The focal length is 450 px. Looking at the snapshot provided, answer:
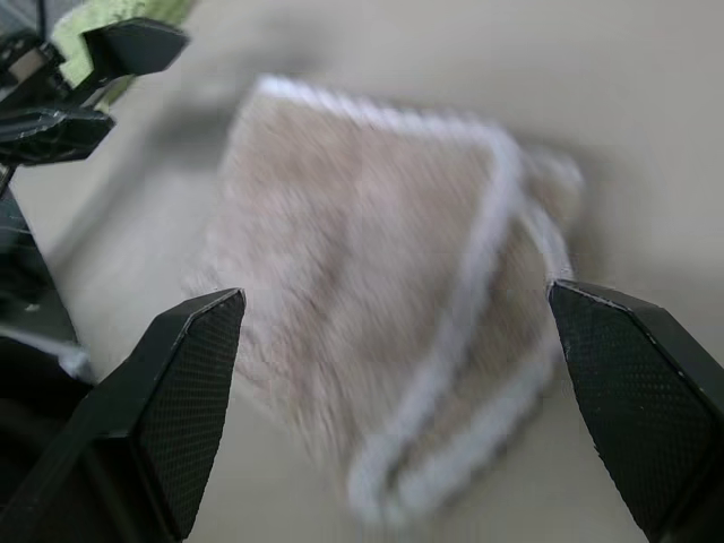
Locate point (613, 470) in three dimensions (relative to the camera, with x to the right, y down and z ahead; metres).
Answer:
(0.044, 0.035, 0.076)

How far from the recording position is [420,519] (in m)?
0.127

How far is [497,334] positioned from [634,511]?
2.47 inches

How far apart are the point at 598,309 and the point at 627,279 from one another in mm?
54

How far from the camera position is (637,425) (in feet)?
0.232

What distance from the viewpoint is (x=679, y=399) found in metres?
0.062

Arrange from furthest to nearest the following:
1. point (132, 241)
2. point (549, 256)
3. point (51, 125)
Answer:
point (132, 241) → point (51, 125) → point (549, 256)

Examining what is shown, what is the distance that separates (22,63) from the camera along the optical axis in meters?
0.232

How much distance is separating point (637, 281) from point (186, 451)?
12.2 centimetres

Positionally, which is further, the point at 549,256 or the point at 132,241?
the point at 132,241

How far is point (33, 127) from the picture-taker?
190 mm

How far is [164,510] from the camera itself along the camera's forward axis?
0.062m

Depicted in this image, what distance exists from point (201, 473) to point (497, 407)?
0.271 feet

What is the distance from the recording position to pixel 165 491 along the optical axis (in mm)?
61

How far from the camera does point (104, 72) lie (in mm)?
259

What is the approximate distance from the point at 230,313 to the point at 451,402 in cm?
7.2

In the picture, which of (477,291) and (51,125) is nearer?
(477,291)

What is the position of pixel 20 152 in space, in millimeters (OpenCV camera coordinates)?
(-151, -53, 198)

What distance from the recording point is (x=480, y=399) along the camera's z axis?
127mm

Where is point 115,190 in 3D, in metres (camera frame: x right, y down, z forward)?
(-0.199, -0.065, 0.365)

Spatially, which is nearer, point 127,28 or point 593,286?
point 593,286

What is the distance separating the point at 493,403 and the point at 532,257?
1.74 inches

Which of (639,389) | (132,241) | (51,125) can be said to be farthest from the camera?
(132,241)
